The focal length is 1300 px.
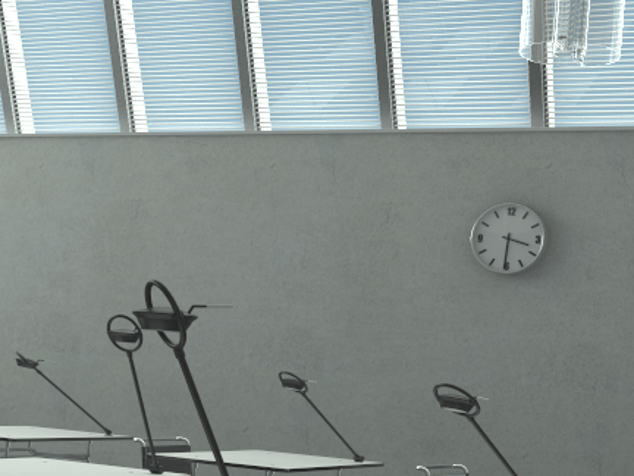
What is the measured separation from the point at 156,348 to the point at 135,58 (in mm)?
1972

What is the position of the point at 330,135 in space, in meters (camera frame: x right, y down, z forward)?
(0.09, -0.63, 8.06)

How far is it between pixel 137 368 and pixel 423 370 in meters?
2.01

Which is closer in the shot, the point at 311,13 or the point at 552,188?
the point at 552,188

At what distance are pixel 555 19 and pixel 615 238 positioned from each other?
2.80 meters

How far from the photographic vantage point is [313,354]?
788cm

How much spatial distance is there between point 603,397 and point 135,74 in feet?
12.9

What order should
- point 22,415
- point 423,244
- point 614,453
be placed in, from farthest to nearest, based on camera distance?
1. point 22,415
2. point 423,244
3. point 614,453

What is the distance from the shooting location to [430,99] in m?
7.92

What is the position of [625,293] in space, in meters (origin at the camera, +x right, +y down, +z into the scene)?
(1.69, 0.30, 7.00)

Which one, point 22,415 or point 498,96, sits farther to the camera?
point 22,415

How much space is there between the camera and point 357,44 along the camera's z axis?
8128 mm

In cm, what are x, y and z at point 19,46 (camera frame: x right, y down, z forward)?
(-206, -133, 940)

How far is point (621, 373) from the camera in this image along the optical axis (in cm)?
695

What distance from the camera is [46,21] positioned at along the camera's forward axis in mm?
9240

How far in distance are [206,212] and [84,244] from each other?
3.14 feet

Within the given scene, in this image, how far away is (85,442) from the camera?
860 cm

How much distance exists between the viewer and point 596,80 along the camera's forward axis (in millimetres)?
7429

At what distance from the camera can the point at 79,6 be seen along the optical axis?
9059 mm

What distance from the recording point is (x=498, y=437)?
23.7ft

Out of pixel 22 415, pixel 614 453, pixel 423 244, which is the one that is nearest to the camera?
pixel 614 453

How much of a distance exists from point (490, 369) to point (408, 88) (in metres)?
1.84
